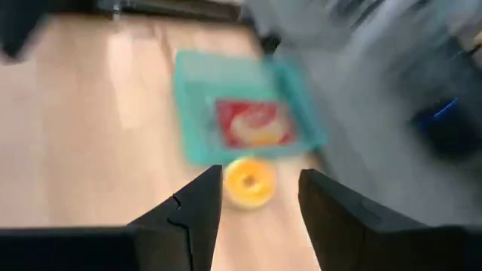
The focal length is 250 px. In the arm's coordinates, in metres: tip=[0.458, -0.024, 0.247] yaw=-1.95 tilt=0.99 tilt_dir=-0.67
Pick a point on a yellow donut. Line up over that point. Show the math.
Yellow donut: at (248, 181)
Going straight down, the gripper lands at: (163, 248)
Error right in the image: about 0.112 m
Error up in the image: about 0.103 m
Image right, in the arm's axes = (cos(yaw), sin(yaw)) = (cos(-1.95), sin(-1.95)) = (-0.370, -0.929)
Image up, in the arm's axes = (-sin(yaw), cos(yaw)) = (0.929, -0.370)
Move = error right * image right + error up * image up = 0.112 * (-0.370, -0.929) + 0.103 * (0.929, -0.370) = (0.054, -0.142) m
Target = tip + move = (0.458, -0.024) + (0.054, -0.142) = (0.512, -0.166) m
Length of the move = sqrt(0.054^2 + (-0.142)^2) = 0.152 m
Lined up before moving (within 0.02 m)? 0.152 >= 0.02, so no
